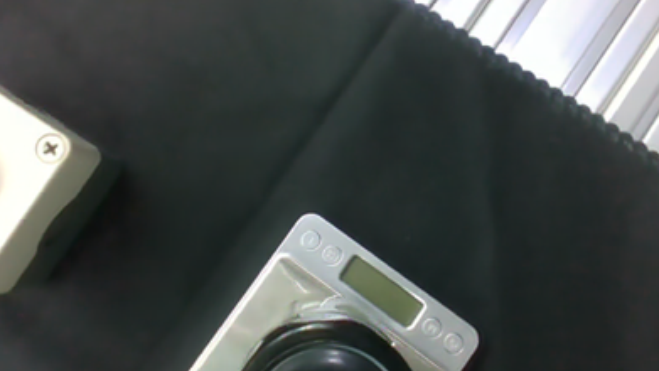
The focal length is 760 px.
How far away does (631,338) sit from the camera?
37.8cm

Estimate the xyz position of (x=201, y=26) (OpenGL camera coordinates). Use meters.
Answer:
(-0.065, 0.081, -0.389)

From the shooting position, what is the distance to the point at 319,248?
371mm

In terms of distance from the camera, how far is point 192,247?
38.0cm

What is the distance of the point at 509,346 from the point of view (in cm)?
37.8

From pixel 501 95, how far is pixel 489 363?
0.135 meters

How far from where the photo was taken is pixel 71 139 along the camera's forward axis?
30.7 cm

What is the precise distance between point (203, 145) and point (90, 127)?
0.187 ft

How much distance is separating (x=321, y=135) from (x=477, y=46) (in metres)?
0.093

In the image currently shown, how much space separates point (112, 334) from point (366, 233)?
0.134 metres

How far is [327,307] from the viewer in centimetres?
36.4

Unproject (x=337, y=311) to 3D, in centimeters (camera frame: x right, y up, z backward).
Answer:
(0.4, -6.0, -36.3)

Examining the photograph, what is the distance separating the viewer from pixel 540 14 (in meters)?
0.394

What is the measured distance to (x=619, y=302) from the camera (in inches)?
14.94

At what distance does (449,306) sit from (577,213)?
0.080 m

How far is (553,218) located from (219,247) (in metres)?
0.168

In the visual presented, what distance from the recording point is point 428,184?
1.258 feet

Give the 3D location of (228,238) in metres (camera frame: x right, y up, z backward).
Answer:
(-0.050, -0.026, -0.380)
